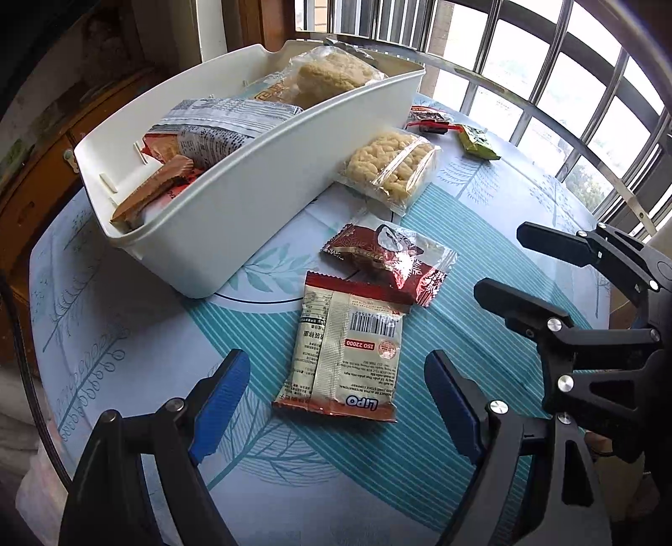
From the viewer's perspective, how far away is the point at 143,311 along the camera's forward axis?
154 mm

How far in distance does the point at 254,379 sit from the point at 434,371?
101mm

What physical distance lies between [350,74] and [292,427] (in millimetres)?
260

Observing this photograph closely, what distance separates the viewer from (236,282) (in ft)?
0.551

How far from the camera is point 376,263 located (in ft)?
0.522

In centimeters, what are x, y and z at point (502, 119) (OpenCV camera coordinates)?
(32.4, -31.9, 34.0)

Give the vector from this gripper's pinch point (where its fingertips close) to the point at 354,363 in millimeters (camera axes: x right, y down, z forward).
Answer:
(11, 8, 5)

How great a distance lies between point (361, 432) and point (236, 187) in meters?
0.147

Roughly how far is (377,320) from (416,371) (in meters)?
0.041

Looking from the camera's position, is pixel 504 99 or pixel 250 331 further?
pixel 504 99

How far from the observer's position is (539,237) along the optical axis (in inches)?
4.84

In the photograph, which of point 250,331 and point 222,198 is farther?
point 250,331

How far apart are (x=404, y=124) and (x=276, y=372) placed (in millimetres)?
279

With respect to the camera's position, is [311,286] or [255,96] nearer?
[311,286]

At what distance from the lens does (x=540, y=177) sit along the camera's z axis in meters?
0.253

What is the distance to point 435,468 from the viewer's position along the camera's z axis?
0.387ft

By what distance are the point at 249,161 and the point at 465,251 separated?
0.550ft

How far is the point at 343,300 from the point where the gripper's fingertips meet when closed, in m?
0.033

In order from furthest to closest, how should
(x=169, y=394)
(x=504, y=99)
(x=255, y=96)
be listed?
1. (x=504, y=99)
2. (x=255, y=96)
3. (x=169, y=394)

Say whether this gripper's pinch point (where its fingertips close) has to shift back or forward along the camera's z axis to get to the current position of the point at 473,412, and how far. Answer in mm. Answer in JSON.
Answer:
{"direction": "back", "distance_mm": 62}

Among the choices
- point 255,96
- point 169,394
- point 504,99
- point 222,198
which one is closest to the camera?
point 222,198

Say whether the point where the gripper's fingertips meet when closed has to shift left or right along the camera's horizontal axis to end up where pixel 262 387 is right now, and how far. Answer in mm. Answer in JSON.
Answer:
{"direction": "left", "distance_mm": 42}

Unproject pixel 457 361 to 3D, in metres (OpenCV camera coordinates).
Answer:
(0.079, 0.049, 0.149)

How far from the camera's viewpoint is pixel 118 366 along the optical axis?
0.134 m

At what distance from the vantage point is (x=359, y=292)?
0.504ft

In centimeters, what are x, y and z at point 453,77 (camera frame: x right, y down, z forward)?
(23.0, -39.8, 33.5)

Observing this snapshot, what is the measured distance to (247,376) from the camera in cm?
11.3
